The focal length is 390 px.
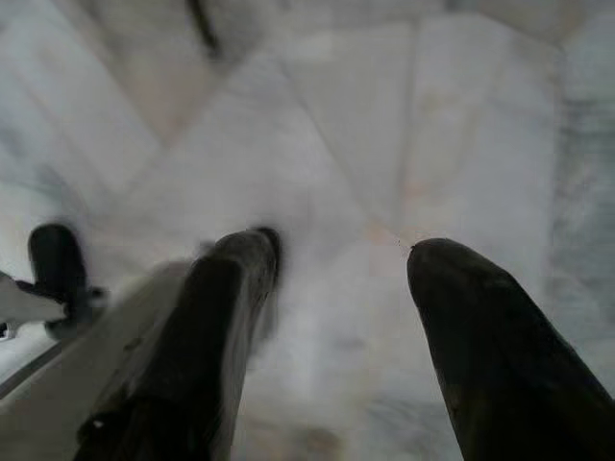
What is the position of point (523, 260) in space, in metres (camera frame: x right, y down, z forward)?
(0.362, 0.058, 0.640)

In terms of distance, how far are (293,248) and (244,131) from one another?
7.98 inches

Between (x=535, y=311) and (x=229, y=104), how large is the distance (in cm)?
59.5

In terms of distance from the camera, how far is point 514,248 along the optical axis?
63.7 centimetres

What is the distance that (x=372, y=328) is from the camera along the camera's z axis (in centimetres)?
64.4

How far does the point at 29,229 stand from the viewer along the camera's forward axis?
62.4 centimetres

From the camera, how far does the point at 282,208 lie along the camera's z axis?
0.62 m

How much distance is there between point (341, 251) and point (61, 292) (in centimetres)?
44.6

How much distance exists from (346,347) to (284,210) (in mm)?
253

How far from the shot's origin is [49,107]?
0.60m

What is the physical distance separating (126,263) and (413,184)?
0.49m

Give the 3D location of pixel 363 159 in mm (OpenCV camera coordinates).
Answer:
(90, -106, 613)

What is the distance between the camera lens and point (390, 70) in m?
0.60

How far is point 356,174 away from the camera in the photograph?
61.6 centimetres

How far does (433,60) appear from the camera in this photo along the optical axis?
1.965 feet

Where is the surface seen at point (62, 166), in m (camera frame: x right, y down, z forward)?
(-0.394, -0.096, 0.613)

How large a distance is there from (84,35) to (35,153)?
0.20m

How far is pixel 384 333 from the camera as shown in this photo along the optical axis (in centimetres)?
64.5
